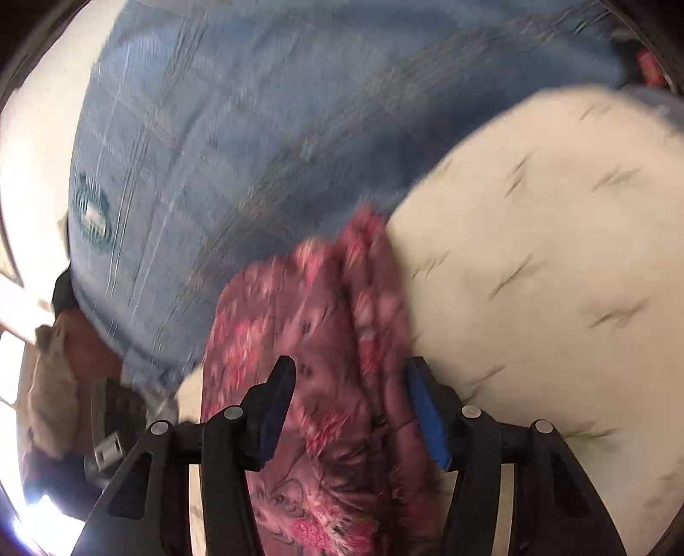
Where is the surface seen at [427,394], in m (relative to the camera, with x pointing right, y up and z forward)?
(0.029, -0.036, 0.084)

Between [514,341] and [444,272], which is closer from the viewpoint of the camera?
[514,341]

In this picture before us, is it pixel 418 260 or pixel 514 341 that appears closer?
pixel 514 341

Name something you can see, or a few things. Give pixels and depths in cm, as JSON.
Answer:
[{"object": "cream sheet", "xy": [555, 278], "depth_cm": 7.0}]

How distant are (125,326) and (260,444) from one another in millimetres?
610

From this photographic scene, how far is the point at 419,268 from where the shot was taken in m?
0.12

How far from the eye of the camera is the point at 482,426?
0.208 feet

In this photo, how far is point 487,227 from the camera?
0.10 m

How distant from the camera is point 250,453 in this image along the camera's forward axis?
0.208ft

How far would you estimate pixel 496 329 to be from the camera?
0.08 meters

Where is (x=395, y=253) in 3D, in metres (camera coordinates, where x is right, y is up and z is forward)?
(0.026, 0.019, 0.135)

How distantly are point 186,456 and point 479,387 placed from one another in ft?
0.33

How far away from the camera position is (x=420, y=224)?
128 millimetres

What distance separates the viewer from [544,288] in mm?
73

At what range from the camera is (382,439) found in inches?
3.86

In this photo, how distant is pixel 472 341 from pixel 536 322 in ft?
0.08

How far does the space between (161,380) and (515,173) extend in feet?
2.47
